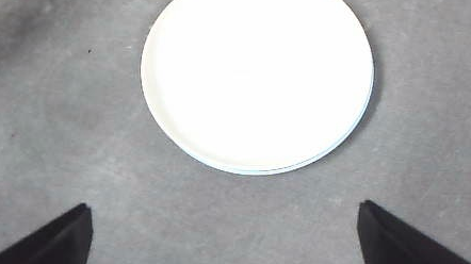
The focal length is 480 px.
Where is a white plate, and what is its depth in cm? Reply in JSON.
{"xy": [257, 61], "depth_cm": 45.7}
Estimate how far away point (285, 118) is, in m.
0.426
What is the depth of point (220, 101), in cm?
44.2
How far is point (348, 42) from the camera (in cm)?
43.8
